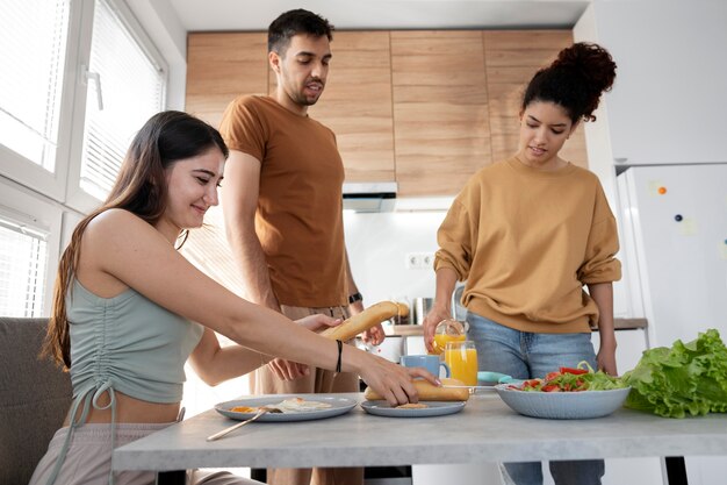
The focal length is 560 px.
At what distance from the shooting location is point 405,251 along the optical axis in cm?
333

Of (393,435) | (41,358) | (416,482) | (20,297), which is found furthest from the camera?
(416,482)

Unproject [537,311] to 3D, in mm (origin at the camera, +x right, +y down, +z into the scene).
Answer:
(419, 165, 1343)

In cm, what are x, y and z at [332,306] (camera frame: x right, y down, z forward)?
(-8, 17, 150)

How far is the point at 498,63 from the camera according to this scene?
10.8 feet

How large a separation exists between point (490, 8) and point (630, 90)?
2.93ft

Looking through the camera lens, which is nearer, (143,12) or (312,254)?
(312,254)

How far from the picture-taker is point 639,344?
2.58 metres

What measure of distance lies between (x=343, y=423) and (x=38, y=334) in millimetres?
693

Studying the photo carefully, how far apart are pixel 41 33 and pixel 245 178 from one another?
1.07 meters

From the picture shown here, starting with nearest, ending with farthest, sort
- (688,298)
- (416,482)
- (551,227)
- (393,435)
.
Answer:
(393,435)
(551,227)
(416,482)
(688,298)

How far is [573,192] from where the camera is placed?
148cm

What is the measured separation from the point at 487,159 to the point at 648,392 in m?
2.51

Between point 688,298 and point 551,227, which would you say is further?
point 688,298

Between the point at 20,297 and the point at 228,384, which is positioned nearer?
the point at 20,297

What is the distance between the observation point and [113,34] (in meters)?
2.51

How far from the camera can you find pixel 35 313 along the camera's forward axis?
5.92 feet

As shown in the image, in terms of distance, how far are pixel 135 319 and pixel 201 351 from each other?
283mm

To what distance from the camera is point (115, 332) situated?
90 cm

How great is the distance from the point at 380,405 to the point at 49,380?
654 mm

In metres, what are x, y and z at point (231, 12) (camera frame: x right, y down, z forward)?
(-0.74, -1.29, 3.11)

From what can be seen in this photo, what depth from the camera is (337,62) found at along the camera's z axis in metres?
3.22

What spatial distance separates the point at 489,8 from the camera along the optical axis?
3178 millimetres
